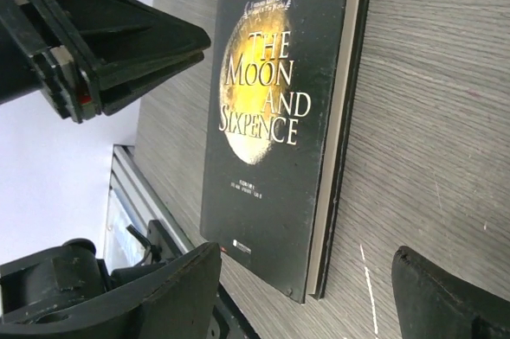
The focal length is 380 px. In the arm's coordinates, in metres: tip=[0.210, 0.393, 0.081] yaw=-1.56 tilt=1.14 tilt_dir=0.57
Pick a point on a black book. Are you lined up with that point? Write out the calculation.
Black book: at (289, 36)
Going straight down, the gripper lands at: (405, 243)
Error right in the image: about -0.066 m
Error up in the image: about 0.124 m
Image right, in the arm's axes = (cos(yaw), sin(yaw)) = (cos(-1.56), sin(-1.56)) = (0.011, -1.000)
Image up, in the arm's axes = (-sin(yaw), cos(yaw)) = (1.000, 0.011)
Move = error right * image right + error up * image up = -0.066 * (0.011, -1.000) + 0.124 * (1.000, 0.011) = (0.123, 0.067) m
Goal = tip + move = (0.210, 0.393) + (0.123, 0.067) = (0.333, 0.460) m
Distance to move = sqrt(0.123^2 + 0.067^2) = 0.140 m
Lined up (within 0.02 m)? 0.140 >= 0.02, so no
